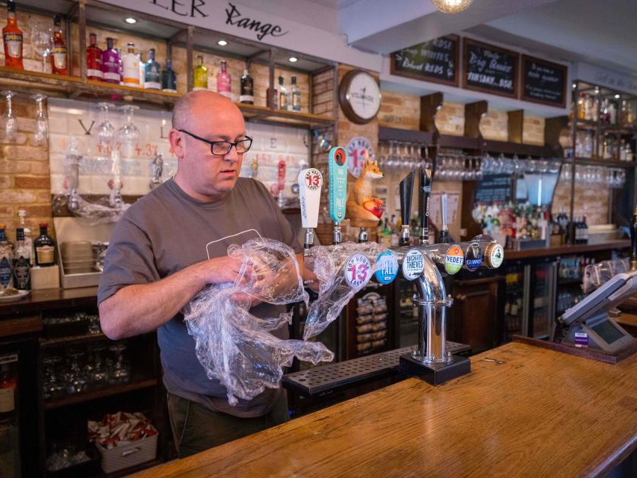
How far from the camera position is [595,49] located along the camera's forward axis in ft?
18.4

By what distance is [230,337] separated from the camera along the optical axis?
1131 mm

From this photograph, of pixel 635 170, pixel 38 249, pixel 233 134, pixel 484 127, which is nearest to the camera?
pixel 233 134

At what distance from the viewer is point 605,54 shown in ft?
19.0

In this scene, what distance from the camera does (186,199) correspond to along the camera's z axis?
60.3 inches

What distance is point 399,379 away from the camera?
1.53m

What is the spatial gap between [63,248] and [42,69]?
1.09m

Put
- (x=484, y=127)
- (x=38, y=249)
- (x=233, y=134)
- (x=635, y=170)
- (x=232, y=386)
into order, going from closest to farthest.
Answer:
(x=232, y=386) < (x=233, y=134) < (x=38, y=249) < (x=484, y=127) < (x=635, y=170)

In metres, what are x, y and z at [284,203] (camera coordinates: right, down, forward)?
(-0.28, -0.29, 3.92)

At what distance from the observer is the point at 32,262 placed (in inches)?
107

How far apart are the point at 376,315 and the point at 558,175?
3.57m

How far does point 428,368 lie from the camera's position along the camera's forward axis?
1.36m

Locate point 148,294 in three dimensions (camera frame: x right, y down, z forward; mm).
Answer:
(-422, 138, 1182)

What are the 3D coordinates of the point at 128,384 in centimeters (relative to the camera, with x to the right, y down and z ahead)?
(-110, 84, 276)

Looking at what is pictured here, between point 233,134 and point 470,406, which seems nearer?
point 470,406

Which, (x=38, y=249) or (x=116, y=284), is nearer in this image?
(x=116, y=284)

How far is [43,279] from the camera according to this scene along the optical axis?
2.66 m

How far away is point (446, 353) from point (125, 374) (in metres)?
2.09

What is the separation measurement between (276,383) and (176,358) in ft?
1.34

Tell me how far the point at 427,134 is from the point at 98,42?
2961 millimetres

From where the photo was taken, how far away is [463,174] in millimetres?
4914

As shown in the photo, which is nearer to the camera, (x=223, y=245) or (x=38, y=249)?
(x=223, y=245)

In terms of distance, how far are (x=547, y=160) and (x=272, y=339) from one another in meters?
5.75
